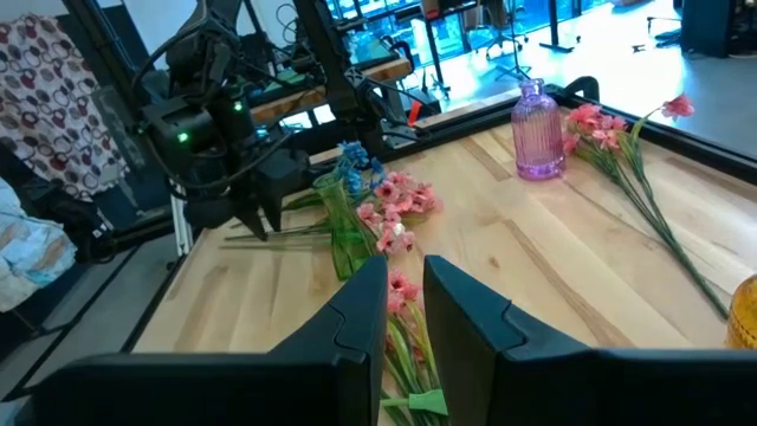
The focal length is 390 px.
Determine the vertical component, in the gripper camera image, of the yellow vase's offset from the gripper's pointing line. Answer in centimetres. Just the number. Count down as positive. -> +7.4
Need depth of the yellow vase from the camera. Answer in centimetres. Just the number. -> 21.0
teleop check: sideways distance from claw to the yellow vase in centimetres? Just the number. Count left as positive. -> -18.3
